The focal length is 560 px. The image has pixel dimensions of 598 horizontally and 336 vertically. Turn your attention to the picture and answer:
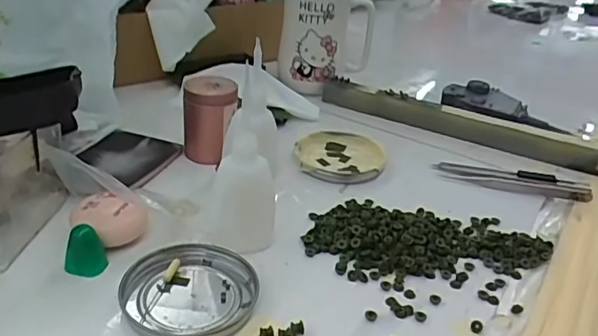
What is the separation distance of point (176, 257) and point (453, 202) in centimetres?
26.1

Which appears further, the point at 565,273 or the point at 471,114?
the point at 471,114

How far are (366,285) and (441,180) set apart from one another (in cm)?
16.8

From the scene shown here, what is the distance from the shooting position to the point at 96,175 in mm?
354

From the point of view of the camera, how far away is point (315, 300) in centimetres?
33.9

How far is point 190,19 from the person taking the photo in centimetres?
57.3

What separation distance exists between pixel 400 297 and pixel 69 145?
0.300 metres

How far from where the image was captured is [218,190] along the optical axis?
0.354 metres

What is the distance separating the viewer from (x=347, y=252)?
0.379m

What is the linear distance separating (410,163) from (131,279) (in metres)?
0.281

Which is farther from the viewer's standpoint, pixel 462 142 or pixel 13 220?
pixel 462 142

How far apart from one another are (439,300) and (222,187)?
0.503 feet

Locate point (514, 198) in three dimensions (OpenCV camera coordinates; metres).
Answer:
(0.185, 0.026, 0.476)

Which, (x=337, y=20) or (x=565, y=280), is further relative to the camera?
(x=337, y=20)

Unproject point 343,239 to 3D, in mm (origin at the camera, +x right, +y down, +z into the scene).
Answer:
(31, 50, 386)

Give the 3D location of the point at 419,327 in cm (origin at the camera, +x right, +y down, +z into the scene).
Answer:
(7.1, 9.4, 32.8)

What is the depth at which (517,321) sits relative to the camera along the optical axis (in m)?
0.338

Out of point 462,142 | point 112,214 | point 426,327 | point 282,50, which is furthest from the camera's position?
point 282,50

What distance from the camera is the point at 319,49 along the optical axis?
59.8cm

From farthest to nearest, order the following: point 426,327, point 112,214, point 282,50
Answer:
1. point 282,50
2. point 112,214
3. point 426,327

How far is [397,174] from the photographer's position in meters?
0.493

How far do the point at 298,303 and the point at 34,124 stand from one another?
19.8cm

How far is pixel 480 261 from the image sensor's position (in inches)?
15.22
